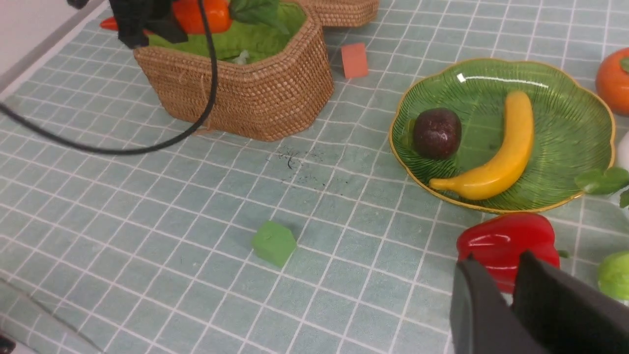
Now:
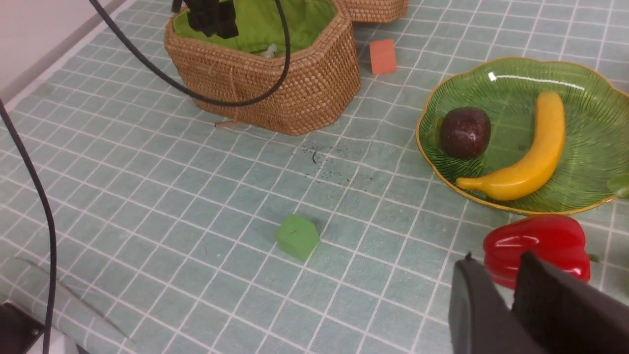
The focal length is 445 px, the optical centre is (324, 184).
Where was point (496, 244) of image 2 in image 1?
[469, 243]
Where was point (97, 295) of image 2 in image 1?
[69, 310]
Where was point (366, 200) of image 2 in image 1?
[342, 204]
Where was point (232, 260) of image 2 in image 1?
[208, 269]
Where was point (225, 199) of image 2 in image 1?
[200, 208]
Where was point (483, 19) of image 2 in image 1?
[451, 21]
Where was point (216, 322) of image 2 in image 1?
[193, 332]
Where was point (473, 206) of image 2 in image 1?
[447, 207]
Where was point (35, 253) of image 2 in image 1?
[4, 269]
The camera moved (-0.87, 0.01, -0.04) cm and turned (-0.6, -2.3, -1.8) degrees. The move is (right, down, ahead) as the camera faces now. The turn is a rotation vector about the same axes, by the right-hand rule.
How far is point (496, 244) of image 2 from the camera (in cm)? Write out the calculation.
In image 1: (469, 243)
Lens distortion: small
Corrected for the turn = (469, 243) rotated by (0.6, 2.3, 1.8) degrees = (487, 244)
Parallax in x = 487 - 496 = -9 px, too small to triangulate
Depth by eye ≈ 42.7 cm
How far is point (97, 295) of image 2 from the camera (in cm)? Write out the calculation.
In image 1: (69, 310)
Lens distortion: small
Corrected for the turn = (69, 310) rotated by (0.6, 2.3, 1.8) degrees = (89, 295)
Parallax in x = 89 - 97 = -8 px, too small to triangulate
Depth by eye ≈ 54.7 cm
